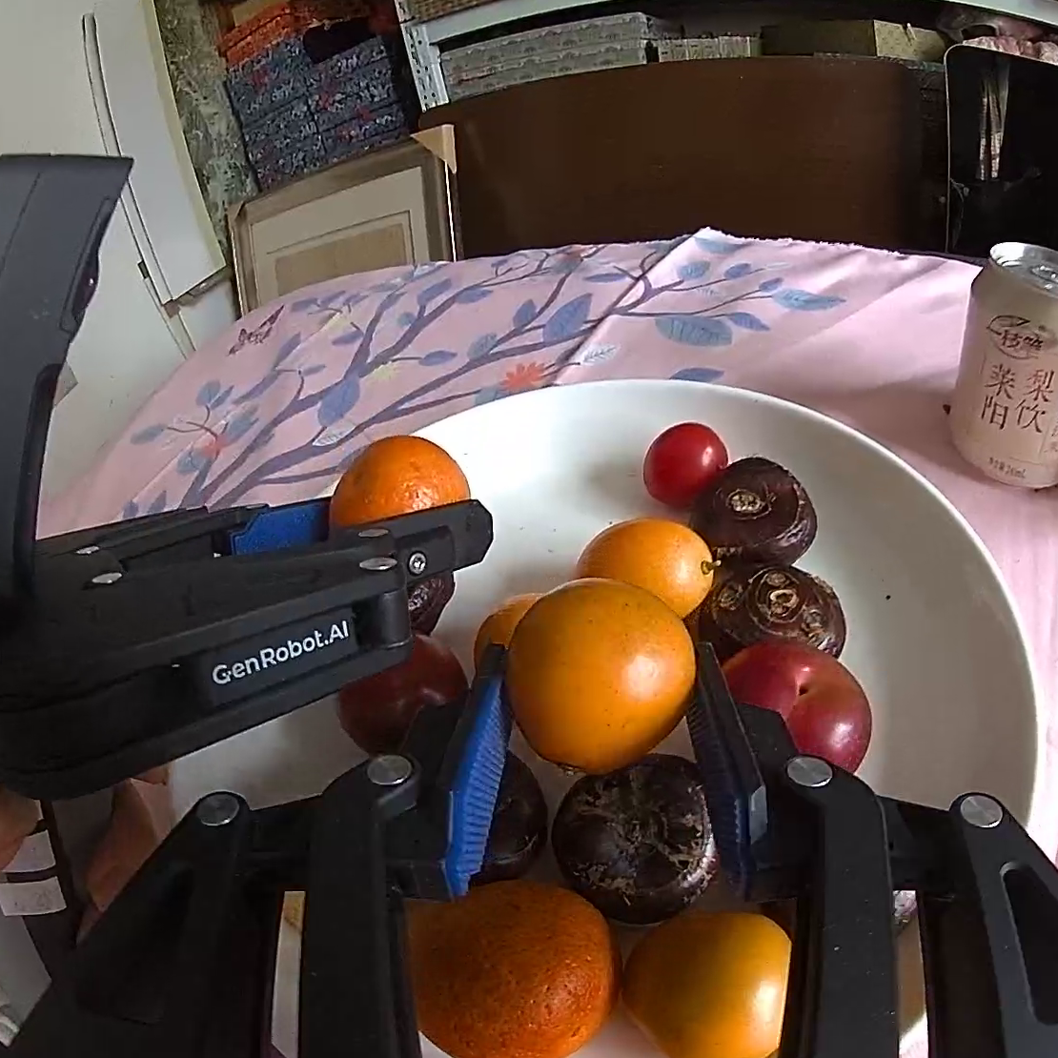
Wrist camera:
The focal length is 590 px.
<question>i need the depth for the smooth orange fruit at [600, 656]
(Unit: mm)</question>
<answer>Around 101mm</answer>
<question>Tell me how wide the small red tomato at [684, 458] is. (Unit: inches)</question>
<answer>Around 1.3in</answer>
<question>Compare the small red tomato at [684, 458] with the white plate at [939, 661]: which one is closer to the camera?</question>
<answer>The white plate</answer>
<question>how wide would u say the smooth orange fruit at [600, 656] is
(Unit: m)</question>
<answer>Around 0.035m</answer>
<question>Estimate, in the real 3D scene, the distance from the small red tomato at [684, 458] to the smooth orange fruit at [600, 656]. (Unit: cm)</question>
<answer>Around 11.6cm</answer>
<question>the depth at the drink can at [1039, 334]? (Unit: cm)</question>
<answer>Around 16.0cm</answer>
